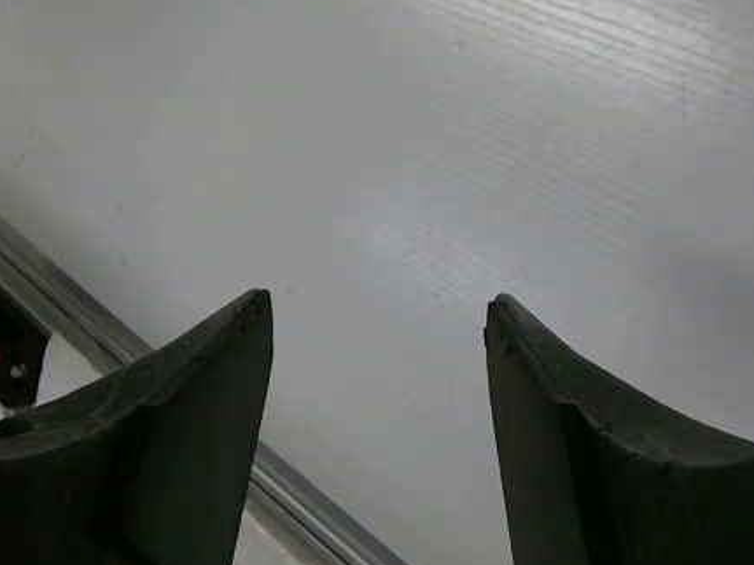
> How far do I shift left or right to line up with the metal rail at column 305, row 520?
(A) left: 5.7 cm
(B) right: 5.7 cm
A
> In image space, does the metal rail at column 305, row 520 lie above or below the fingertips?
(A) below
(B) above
A
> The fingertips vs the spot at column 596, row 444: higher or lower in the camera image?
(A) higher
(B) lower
A
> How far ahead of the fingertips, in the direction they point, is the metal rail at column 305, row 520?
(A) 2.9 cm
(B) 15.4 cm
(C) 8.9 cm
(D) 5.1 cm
D
